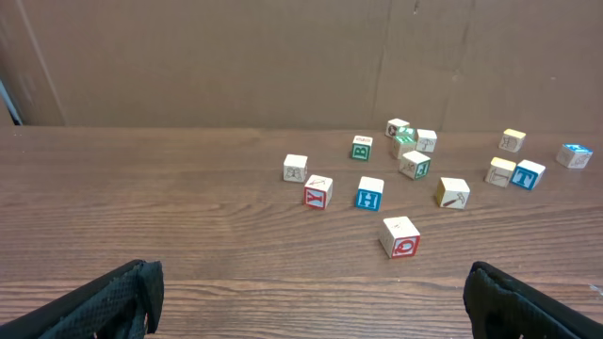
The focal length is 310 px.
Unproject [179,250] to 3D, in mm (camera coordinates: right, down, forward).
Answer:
(-132, 86, 325)

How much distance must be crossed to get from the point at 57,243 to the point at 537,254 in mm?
525

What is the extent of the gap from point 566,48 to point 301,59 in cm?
49.3

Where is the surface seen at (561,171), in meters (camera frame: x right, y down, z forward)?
(0.421, 0.002, 0.495)

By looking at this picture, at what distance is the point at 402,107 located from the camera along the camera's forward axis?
24.21 inches

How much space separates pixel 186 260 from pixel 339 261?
159 mm

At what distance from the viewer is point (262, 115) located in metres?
0.629

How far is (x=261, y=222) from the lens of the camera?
1.209 ft

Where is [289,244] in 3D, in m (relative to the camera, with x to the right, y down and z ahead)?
(-0.015, 0.082, 0.339)

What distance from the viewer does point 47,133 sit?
0.571 metres

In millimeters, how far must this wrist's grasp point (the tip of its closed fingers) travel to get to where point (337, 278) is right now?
221

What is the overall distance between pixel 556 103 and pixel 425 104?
27.0 cm

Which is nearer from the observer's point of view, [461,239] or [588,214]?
[461,239]

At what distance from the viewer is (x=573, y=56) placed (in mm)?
570

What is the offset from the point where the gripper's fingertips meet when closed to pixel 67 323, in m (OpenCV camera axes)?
(-0.047, -0.003, -0.034)

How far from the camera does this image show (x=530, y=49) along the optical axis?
1.836 feet

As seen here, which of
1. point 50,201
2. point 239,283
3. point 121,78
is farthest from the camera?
point 121,78

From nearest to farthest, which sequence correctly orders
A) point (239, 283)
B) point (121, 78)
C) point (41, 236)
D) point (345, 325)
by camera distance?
point (345, 325) < point (239, 283) < point (41, 236) < point (121, 78)

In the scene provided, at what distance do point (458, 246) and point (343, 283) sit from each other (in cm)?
14.6

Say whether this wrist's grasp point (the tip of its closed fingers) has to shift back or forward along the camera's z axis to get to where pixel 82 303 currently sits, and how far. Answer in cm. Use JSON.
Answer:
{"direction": "back", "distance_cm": 3.0}

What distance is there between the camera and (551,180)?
470 mm

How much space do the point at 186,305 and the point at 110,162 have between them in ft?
1.058

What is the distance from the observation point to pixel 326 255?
0.325 m

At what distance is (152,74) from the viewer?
0.593 meters

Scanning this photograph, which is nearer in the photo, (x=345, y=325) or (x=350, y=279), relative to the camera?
(x=345, y=325)

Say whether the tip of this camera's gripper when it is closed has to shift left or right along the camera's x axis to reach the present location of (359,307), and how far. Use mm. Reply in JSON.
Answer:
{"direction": "right", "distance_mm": 51}

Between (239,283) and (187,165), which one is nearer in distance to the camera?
(239,283)
